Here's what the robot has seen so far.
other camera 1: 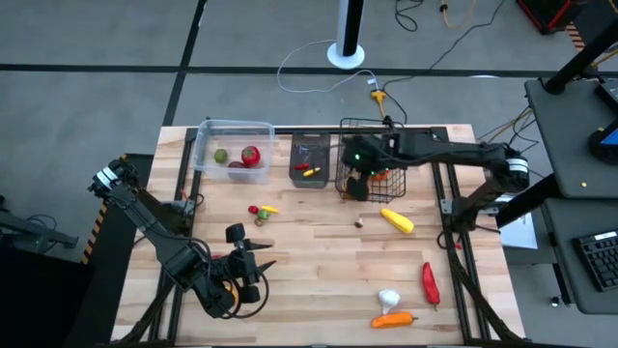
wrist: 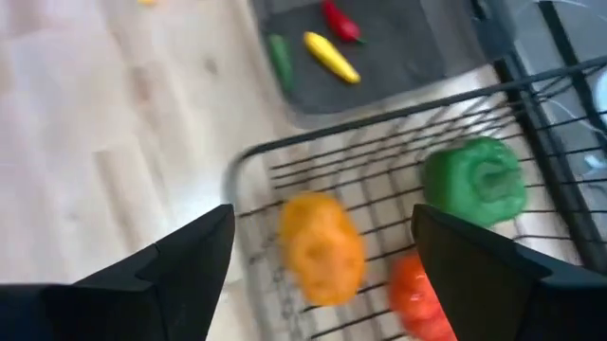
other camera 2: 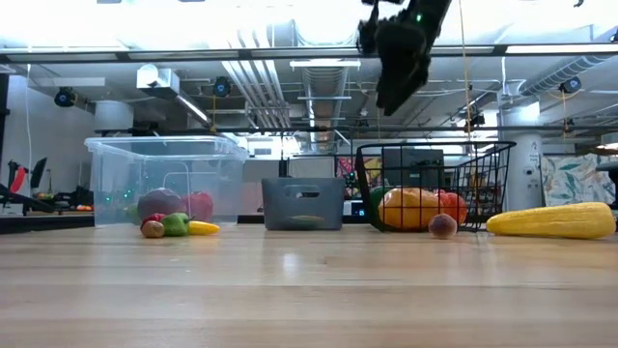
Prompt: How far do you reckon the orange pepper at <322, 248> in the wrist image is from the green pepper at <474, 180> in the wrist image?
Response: About 13 centimetres

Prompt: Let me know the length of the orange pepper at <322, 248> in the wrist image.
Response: About 9 centimetres

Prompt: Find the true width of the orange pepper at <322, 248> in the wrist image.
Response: About 6 centimetres

